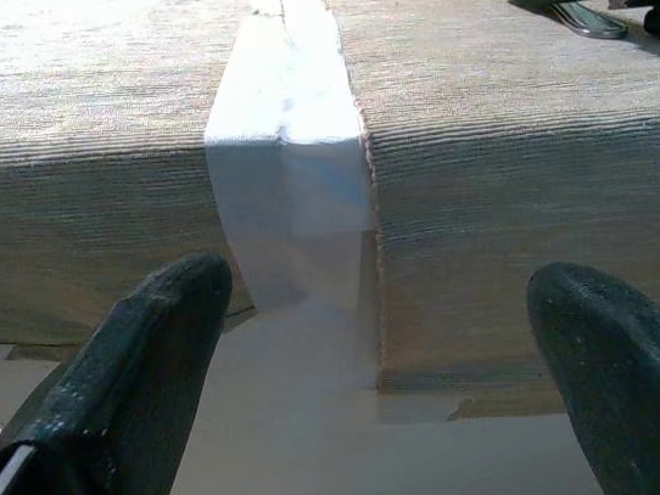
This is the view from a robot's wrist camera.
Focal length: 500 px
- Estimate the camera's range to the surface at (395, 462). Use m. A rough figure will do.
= 0.32
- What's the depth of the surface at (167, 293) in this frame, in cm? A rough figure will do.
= 8
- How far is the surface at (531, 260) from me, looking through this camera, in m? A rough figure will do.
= 0.17
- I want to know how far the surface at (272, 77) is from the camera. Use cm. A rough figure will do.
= 18
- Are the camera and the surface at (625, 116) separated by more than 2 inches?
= yes
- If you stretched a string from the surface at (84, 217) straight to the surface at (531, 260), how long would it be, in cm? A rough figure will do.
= 15
